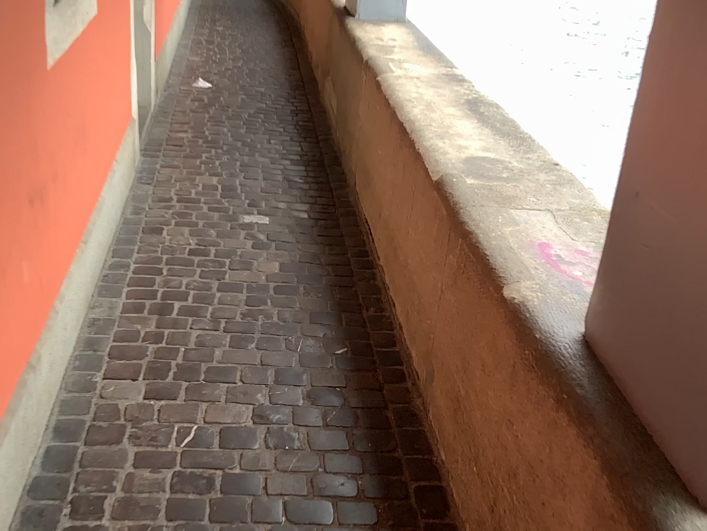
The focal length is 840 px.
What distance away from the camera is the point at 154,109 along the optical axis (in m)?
4.88

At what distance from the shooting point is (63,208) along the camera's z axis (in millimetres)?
2251

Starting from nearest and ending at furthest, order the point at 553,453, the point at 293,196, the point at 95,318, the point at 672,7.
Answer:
the point at 672,7 → the point at 553,453 → the point at 95,318 → the point at 293,196

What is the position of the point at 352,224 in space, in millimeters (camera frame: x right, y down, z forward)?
(-6, -175, 3590)

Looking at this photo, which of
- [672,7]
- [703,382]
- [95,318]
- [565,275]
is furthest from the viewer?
[95,318]

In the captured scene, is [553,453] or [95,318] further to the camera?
[95,318]

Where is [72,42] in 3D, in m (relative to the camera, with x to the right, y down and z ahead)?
(-0.80, -0.63, 2.35)

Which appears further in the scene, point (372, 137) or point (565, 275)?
point (372, 137)

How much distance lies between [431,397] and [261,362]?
541mm

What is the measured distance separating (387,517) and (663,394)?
0.89 metres

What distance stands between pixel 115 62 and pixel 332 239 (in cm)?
109

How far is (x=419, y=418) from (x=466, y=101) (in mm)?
1334

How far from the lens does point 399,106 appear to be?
3036 mm

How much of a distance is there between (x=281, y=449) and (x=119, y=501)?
16.7 inches

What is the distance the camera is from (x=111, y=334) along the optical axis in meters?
2.55

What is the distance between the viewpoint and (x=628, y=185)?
1.37 meters

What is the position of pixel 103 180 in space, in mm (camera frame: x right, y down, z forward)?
(-885, -299, 2948)

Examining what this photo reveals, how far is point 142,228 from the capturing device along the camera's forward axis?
132 inches

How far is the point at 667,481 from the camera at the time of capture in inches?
46.6

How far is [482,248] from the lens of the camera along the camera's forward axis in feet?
6.28

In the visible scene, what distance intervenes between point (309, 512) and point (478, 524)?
0.38m

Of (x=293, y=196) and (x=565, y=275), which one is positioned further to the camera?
(x=293, y=196)

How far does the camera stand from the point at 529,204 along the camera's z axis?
2168mm
